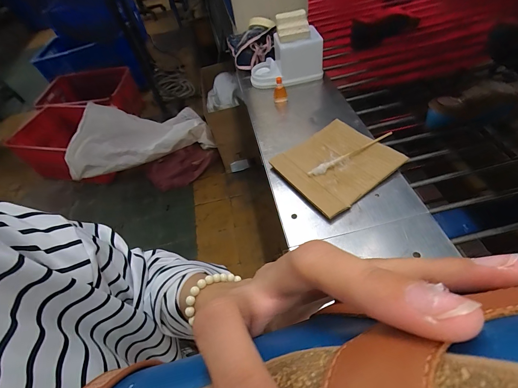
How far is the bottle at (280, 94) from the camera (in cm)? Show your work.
Edge pixels: (277, 76), (282, 107)
True size: about 7.9 cm
Size in the image = sqrt((282 - 277)^2 + (107 - 76)^2) = 31 px
Focal length: about 270 px
Distance from the camera = focal length * true size / size in the image = 270 * 7.9 / 31 = 68.8 cm
